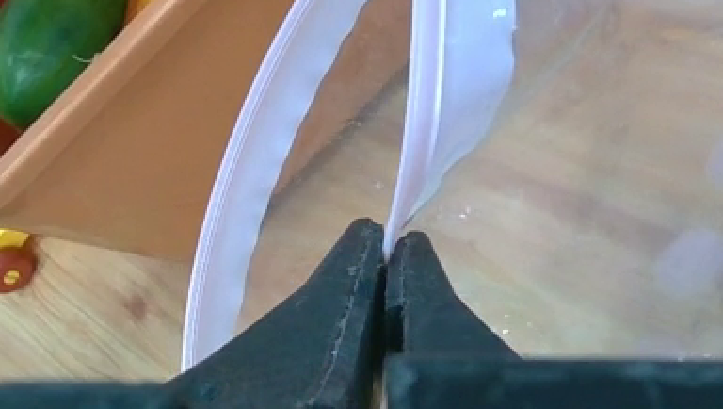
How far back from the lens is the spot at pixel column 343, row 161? 42.8 centimeters
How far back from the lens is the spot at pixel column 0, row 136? 42.6 centimeters
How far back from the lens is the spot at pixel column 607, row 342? 34.3 centimeters
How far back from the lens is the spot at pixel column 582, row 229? 36.3 centimeters
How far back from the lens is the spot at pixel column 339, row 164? 42.8 centimeters
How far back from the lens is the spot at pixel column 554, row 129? 38.0 centimeters
